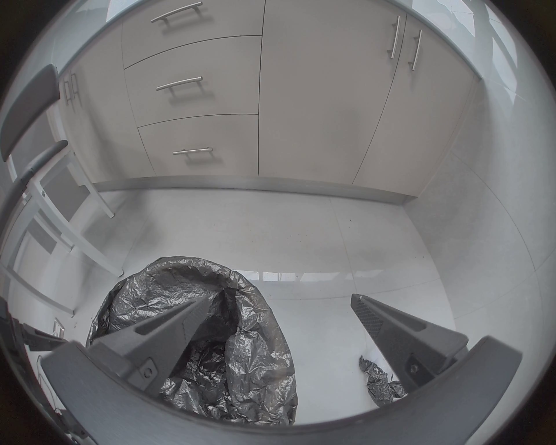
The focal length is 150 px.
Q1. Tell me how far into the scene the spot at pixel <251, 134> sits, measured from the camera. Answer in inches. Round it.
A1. approx. 17 inches

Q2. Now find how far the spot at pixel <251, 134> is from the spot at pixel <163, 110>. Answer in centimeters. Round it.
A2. approx. 31 centimeters

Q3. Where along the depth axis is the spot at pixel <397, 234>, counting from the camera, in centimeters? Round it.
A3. approx. 58 centimeters

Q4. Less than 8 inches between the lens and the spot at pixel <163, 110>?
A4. no

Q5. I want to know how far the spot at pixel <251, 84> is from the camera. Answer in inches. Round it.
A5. approx. 12 inches

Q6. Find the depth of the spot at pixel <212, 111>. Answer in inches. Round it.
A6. approx. 14 inches

